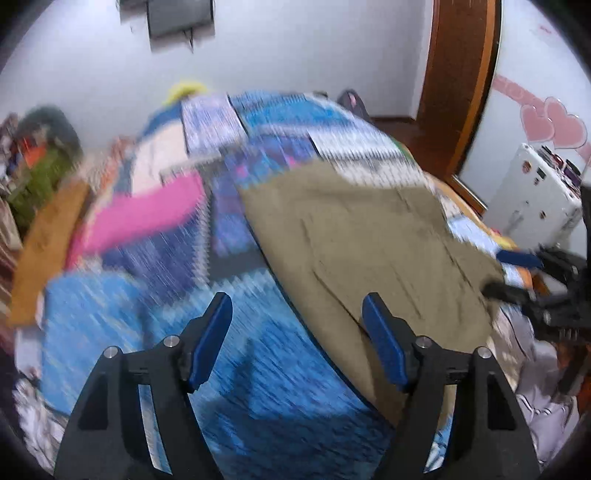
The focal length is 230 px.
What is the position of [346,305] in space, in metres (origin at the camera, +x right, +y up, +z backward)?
(0.034, -0.045, -0.147)

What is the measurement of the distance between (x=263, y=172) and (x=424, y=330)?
319mm

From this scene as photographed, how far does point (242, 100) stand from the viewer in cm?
65.8

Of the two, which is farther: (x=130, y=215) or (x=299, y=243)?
(x=130, y=215)

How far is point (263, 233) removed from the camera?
0.22 m

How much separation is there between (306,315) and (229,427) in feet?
0.32

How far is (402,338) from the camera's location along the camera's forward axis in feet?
0.25

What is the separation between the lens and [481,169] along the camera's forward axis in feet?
3.21

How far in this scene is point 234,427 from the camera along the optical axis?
0.10 metres

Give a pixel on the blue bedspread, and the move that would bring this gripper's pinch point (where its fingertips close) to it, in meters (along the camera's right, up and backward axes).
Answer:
[111,314], offset (-0.226, -0.059, -0.066)

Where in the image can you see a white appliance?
(536, 192)

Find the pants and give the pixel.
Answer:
(369, 251)

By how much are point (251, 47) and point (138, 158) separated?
119.4 centimetres

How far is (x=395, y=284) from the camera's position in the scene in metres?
0.16

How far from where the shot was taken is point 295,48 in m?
1.18

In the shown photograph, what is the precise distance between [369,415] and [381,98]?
229.7cm

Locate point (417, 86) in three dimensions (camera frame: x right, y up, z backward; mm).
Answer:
(1236, 1545, -1678)

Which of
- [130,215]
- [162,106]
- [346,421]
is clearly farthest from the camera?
[162,106]

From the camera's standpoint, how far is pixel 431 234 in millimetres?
200

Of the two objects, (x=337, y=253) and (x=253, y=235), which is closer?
(x=337, y=253)
